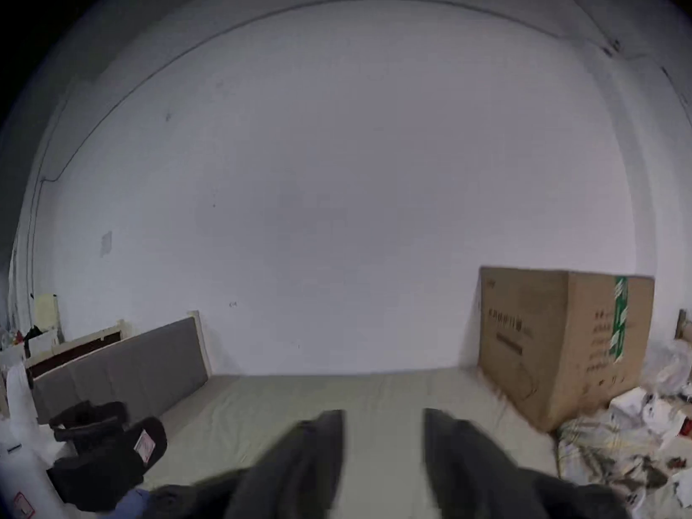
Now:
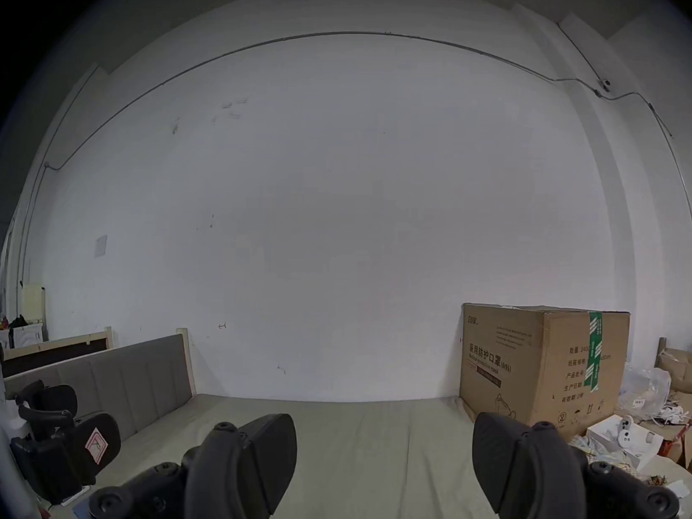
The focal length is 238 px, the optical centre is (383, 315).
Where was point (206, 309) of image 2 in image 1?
[216, 289]
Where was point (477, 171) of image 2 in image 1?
[488, 129]
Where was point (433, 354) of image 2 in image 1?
[451, 321]
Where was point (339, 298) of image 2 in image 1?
[350, 267]
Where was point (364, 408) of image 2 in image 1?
[381, 380]
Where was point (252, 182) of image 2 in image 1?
[252, 157]
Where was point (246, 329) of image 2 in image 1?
[257, 305]
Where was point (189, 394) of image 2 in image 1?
[205, 376]
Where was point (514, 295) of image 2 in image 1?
[533, 258]
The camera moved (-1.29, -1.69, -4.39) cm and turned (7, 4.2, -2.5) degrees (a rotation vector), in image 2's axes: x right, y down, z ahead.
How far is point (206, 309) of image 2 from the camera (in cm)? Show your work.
In image 1: (216, 289)
Lens distortion: too large to triangulate
Depth ≈ 104.5 cm
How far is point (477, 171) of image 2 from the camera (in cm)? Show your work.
In image 1: (488, 129)
Lens distortion: too large to triangulate
Depth ≈ 108.4 cm
